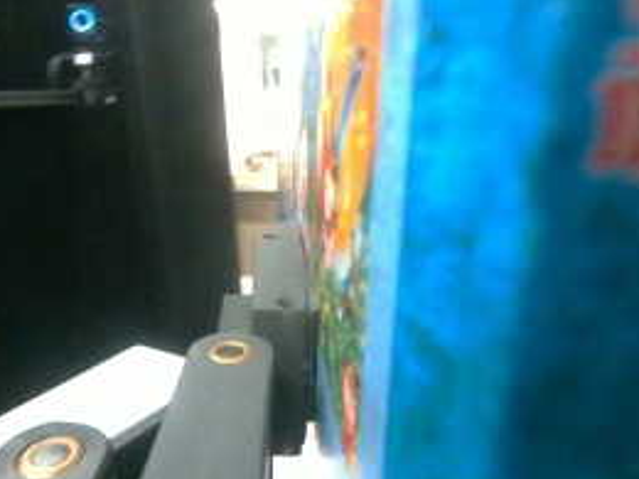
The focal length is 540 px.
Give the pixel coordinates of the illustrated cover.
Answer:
(342,239)

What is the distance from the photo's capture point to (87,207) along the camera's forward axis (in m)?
1.472

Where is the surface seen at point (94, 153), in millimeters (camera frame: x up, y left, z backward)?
(248, 650, -1485)

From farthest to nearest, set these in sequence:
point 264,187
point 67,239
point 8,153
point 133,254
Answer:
point 264,187
point 133,254
point 67,239
point 8,153

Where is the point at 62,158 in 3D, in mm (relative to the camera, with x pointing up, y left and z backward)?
(221, 700, -1391)

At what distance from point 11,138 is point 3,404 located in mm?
668

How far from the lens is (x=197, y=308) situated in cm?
166.6

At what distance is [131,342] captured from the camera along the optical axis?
1.637m

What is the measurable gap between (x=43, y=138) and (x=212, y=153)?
46.2 cm

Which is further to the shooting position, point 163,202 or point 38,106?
point 163,202

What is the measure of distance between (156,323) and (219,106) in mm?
711

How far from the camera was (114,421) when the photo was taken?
21.63 inches

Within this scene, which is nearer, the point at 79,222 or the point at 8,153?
the point at 8,153

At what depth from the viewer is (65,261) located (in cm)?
141.8

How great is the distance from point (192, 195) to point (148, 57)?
41.4 cm

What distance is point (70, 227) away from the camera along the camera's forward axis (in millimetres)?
1422

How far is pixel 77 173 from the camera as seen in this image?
4.706 feet

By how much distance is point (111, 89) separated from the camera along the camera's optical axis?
1462 mm
